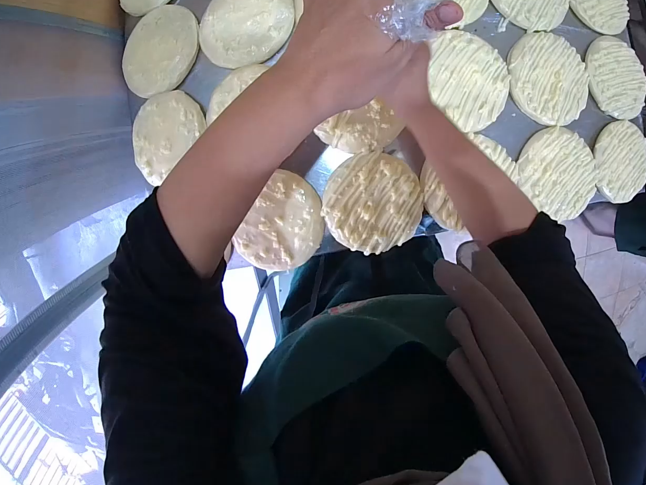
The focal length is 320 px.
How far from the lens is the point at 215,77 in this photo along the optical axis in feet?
1.337

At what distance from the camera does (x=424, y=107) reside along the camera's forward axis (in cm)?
29.9

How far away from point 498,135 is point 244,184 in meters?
0.383

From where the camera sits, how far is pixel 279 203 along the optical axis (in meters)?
0.457

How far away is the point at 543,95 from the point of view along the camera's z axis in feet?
1.151

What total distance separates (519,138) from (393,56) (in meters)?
0.349

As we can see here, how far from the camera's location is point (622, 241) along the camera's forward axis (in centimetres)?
67.4

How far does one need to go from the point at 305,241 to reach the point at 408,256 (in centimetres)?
23.8

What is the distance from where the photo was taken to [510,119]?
1.280ft

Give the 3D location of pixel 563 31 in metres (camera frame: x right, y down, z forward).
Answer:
(0.360, -0.331, 0.310)

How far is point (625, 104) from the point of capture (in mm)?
311

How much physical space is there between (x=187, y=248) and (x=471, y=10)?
458mm

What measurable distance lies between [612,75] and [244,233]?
651mm

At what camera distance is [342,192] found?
43.8 centimetres

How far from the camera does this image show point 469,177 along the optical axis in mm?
302

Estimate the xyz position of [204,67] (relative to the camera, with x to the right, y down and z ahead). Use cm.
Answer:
(-19.0, -25.4, 40.9)

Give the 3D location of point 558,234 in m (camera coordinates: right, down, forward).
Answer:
(0.247, -0.005, 0.273)

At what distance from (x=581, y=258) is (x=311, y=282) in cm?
126.2
